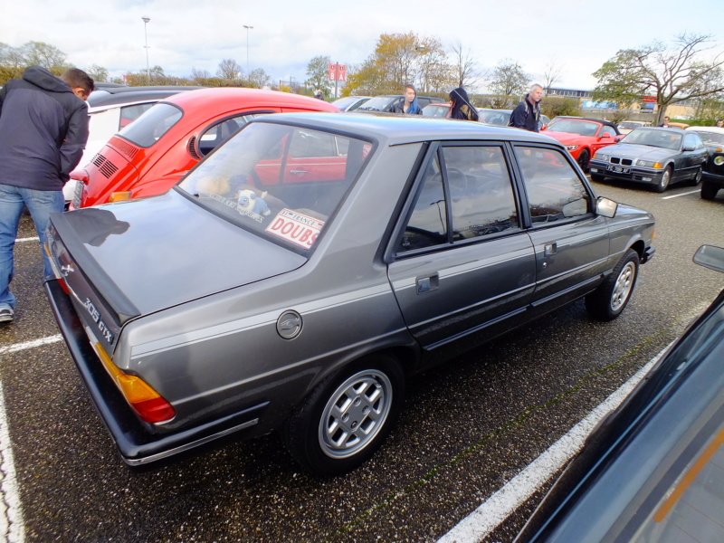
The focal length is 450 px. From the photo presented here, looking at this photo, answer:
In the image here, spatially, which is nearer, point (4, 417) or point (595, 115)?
point (4, 417)

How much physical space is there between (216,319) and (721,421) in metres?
1.43

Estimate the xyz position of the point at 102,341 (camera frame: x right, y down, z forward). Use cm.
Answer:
(-95, 26, 165)

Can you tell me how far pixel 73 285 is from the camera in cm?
200

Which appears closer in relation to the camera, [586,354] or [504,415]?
[504,415]

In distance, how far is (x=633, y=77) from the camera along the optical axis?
1230 inches

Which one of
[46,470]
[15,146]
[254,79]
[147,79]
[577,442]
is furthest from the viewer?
[254,79]

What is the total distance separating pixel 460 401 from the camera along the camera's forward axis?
276cm

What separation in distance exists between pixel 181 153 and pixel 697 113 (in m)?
42.7

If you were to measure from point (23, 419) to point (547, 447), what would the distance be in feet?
9.20

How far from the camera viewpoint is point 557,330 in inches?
148

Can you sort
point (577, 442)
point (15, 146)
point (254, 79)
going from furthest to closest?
point (254, 79) > point (15, 146) > point (577, 442)

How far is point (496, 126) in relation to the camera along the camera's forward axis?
3.11 meters

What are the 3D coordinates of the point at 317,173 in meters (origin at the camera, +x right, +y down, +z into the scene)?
(-0.24, -0.52, 2.38)

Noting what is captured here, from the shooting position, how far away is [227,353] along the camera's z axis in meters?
1.57

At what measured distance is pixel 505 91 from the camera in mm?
39094

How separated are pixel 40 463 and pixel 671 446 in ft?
8.28

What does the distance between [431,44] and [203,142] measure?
43018 millimetres

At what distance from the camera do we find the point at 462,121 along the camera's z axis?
286 centimetres

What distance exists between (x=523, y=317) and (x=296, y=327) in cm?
172

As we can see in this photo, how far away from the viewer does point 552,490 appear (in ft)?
3.91

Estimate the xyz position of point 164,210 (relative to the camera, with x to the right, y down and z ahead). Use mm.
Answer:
(-1053, -325, 2396)
